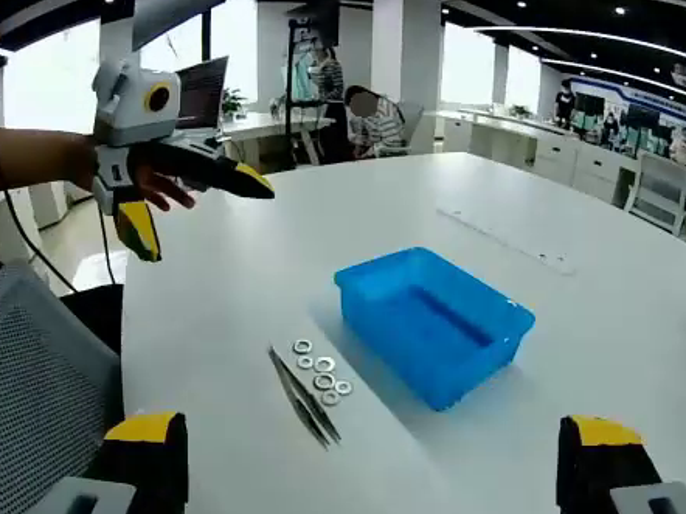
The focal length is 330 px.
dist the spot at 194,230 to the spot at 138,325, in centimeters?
26.6cm.
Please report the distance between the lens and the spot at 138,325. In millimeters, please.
336mm.
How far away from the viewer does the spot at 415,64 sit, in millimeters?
3762mm.
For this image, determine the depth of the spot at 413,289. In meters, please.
0.387m.
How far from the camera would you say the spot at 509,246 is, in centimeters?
50.0cm.
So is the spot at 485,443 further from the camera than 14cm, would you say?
Yes.
